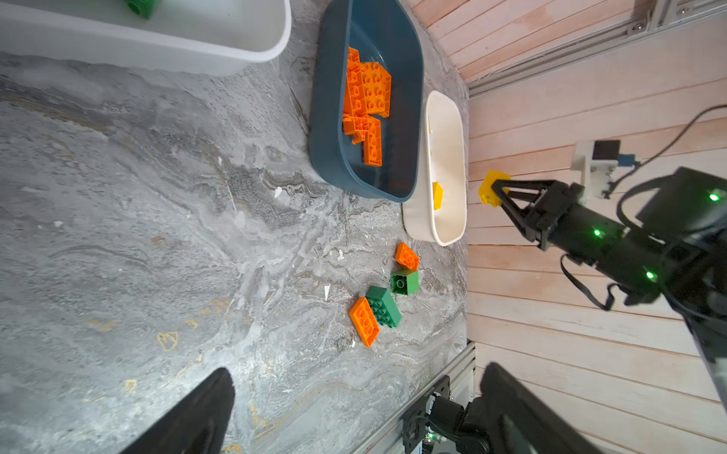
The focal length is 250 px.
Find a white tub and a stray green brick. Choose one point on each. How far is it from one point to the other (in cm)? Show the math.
White tub: at (430, 220), depth ~ 42.1 cm
Stray green brick: at (387, 314), depth ~ 38.5 cm
Offset in the image plane ~ 15.5 cm
Depth offset = 42.1 - 38.5 = 3.6 cm
Total distance = sqrt(offset in the image plane**2 + depth offset**2) = sqrt(15.5**2 + 3.6**2) = 15.9 cm
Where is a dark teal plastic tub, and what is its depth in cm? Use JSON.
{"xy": [369, 25], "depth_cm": 36.1}
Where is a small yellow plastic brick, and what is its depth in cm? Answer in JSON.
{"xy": [488, 197], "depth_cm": 40.6}
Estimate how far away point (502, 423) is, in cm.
8.0
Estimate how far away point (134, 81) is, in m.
0.188
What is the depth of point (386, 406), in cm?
43.1
